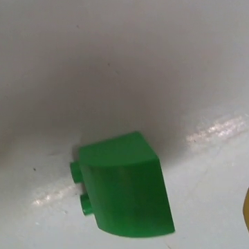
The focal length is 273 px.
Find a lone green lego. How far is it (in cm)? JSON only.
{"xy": [126, 186], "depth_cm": 9.8}
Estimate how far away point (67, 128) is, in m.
0.12
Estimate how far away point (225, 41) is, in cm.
12.3
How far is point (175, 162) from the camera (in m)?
0.13
